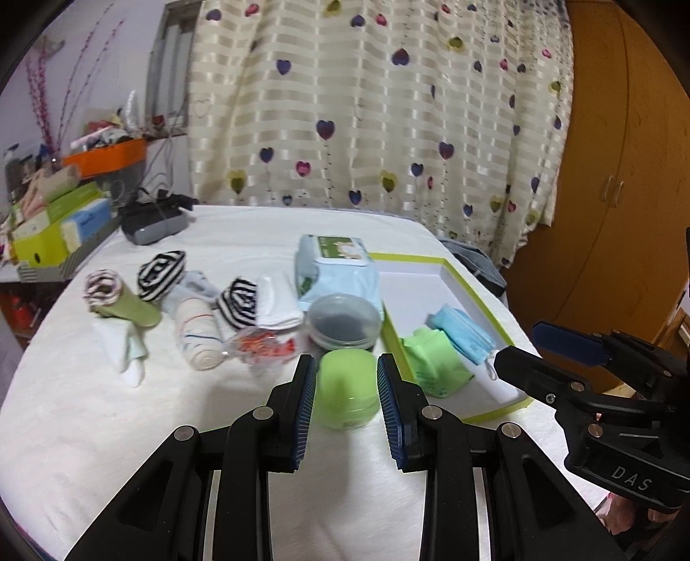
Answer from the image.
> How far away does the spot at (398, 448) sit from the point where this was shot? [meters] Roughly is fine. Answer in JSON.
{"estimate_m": 0.07}
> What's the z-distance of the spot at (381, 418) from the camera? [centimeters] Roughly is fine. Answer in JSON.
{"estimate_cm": 22}
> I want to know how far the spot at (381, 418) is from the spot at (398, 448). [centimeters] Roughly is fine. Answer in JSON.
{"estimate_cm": 17}
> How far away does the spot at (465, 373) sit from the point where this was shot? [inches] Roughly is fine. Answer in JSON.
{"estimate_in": 10}
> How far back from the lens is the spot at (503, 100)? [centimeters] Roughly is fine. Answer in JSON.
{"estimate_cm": 62}
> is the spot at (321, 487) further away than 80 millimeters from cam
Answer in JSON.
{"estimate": true}
